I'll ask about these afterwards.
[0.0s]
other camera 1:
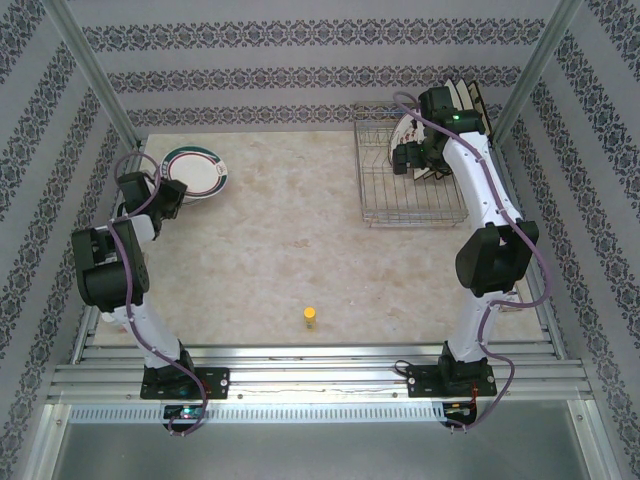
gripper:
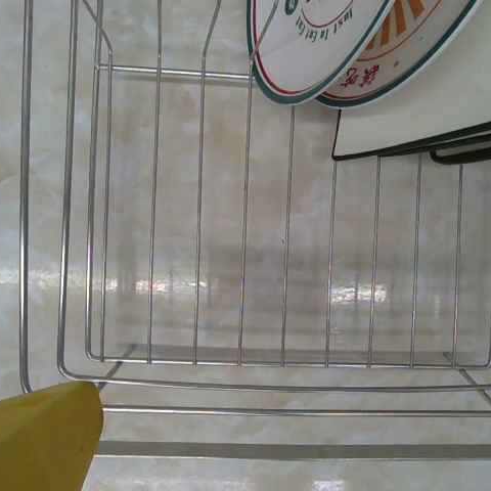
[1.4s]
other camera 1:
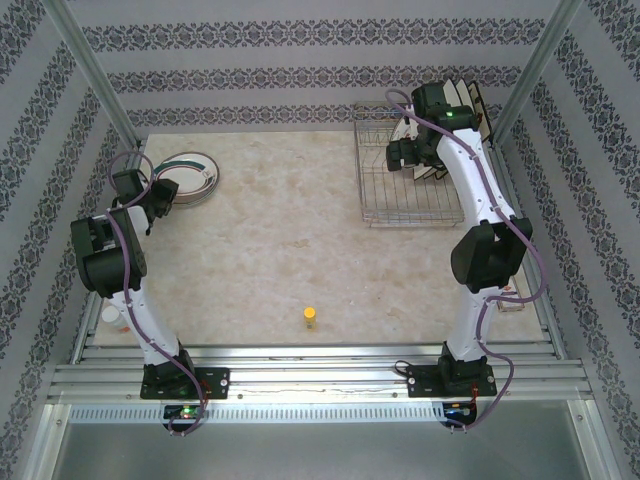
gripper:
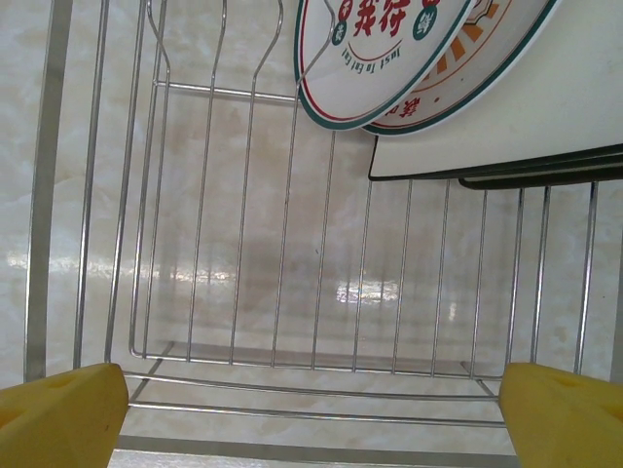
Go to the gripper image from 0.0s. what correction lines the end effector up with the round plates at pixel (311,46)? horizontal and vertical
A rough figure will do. Right by 1 centimetre, up by 8 centimetres
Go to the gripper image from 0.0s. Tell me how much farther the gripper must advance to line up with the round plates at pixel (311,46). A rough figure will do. 18 centimetres
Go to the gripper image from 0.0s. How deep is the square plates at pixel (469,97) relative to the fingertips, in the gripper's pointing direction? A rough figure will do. 13 centimetres
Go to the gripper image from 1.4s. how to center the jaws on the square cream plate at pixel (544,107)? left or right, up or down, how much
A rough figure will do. Right by 11 centimetres, up by 5 centimetres
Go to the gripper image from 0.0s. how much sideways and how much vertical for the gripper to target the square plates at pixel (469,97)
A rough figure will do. Right by 8 centimetres, up by 6 centimetres
